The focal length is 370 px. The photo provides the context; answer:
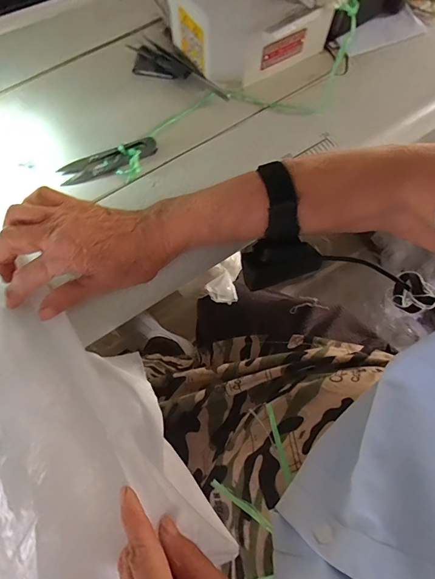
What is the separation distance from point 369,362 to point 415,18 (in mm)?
385

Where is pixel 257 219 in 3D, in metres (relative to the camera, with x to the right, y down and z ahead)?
(0.032, -0.056, 0.291)

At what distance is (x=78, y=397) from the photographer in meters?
0.28

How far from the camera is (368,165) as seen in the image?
0.28m

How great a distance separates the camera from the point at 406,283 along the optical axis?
13.62 inches

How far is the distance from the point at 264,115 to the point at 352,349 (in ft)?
0.95

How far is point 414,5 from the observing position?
0.40 metres

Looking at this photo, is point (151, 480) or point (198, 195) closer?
point (151, 480)

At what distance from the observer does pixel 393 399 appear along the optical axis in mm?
227

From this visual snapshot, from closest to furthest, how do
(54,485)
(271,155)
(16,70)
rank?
1. (54,485)
2. (271,155)
3. (16,70)

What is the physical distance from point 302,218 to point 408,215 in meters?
0.08

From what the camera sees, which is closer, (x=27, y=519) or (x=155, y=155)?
(x=27, y=519)

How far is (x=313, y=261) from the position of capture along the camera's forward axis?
33.1 centimetres

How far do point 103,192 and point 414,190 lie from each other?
0.27 metres

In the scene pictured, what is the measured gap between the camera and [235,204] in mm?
290

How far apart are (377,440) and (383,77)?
38.4 centimetres

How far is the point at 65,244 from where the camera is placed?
0.905ft

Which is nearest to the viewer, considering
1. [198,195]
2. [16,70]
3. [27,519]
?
[27,519]

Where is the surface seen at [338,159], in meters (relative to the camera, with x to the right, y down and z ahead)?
(0.094, -0.100, 0.283)

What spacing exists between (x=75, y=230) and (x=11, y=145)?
0.534 ft

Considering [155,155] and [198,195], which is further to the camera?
[155,155]

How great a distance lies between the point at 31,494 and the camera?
21.2 centimetres

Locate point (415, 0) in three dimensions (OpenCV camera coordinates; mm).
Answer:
(219, -319, 405)
